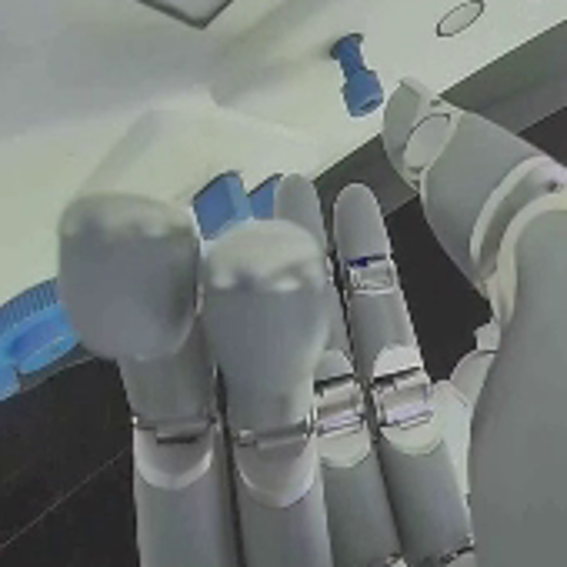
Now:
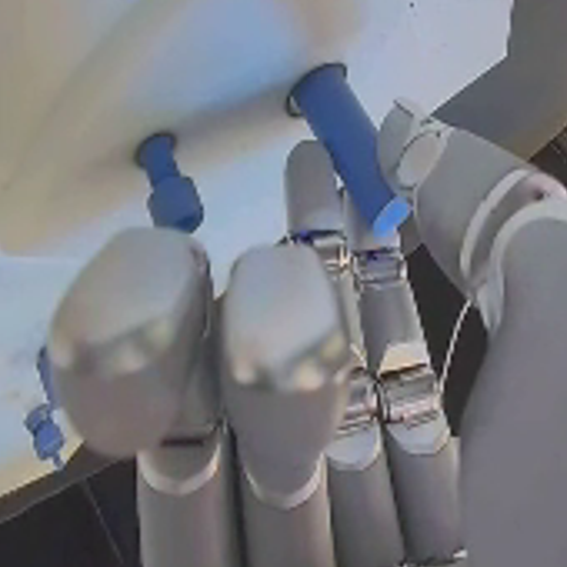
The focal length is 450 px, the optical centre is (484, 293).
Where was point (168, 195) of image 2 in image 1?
[357, 83]
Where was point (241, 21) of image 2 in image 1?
out of view
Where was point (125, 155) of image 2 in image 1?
[326, 47]
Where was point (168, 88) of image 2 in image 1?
[371, 4]
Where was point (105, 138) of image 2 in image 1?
[317, 33]
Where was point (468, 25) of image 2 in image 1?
out of view
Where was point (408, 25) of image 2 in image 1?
out of view
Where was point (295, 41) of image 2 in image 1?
out of view
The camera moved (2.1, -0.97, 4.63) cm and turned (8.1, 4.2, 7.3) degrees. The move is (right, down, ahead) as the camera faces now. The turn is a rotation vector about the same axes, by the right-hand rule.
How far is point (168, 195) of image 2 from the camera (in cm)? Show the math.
Same point in image 1: (357, 83)
Lens distortion: too large to triangulate
Depth ≈ 9.1 cm
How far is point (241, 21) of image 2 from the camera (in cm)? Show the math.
Same point in image 1: out of view, so can't triangulate
Depth ≈ 8.8 cm
